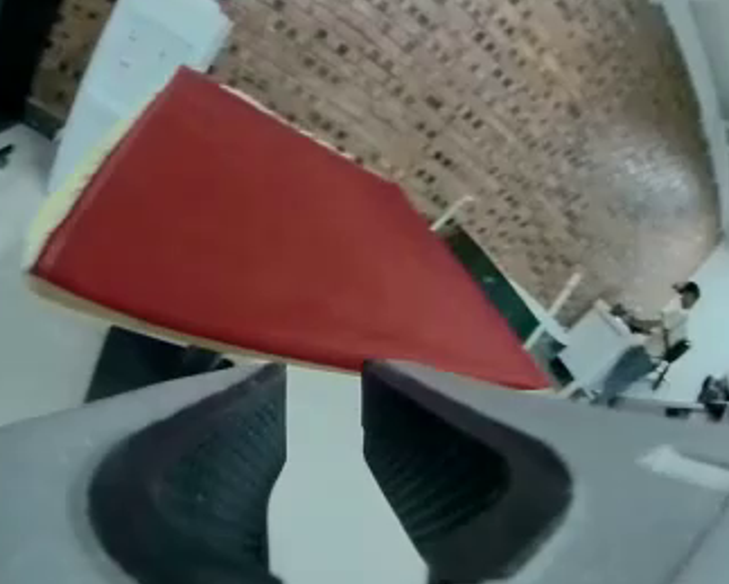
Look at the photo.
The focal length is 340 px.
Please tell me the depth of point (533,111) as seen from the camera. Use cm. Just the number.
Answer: 152.5
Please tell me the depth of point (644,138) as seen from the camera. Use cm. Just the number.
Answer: 185.9
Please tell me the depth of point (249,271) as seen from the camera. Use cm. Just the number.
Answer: 26.4
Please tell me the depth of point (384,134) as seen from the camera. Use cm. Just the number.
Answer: 143.0
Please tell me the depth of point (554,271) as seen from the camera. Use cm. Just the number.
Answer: 247.9
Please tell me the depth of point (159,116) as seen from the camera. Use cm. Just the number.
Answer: 31.9
